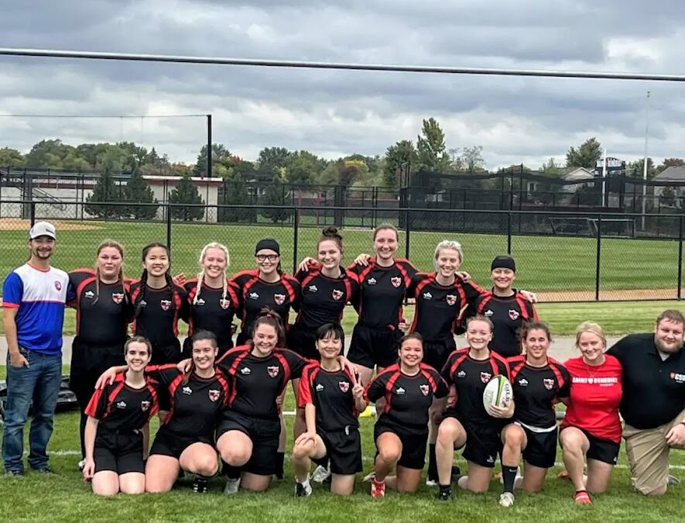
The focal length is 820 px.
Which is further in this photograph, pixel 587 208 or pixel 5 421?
pixel 587 208

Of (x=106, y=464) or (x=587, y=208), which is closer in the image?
(x=106, y=464)

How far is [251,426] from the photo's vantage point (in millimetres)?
5590

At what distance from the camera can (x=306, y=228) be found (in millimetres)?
36438

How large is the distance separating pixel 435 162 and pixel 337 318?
208 ft

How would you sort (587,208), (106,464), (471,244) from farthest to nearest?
1. (587,208)
2. (471,244)
3. (106,464)

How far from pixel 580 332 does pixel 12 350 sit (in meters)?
3.91

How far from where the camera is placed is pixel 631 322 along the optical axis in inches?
538

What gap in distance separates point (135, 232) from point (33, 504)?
2783 centimetres

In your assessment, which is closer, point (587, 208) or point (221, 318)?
point (221, 318)

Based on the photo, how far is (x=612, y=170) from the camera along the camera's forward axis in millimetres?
64250

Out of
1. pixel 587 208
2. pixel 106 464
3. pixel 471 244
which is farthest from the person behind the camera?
pixel 587 208

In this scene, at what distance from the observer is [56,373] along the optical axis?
5.89 m

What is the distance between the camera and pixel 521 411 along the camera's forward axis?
5637mm

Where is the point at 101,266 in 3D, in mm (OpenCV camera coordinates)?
(-1720, 33, 5883)

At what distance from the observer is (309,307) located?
6.34 meters

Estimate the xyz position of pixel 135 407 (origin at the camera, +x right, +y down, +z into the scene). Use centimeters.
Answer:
(-139, 99, 554)

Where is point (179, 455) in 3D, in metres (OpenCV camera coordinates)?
(-1.09, 1.30, 5.51)

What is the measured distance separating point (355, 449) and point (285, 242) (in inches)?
920

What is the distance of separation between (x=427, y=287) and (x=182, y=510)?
8.14 feet

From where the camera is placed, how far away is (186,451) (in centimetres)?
548

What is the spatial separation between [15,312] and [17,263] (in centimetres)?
1695

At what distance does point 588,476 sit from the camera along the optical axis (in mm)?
5734
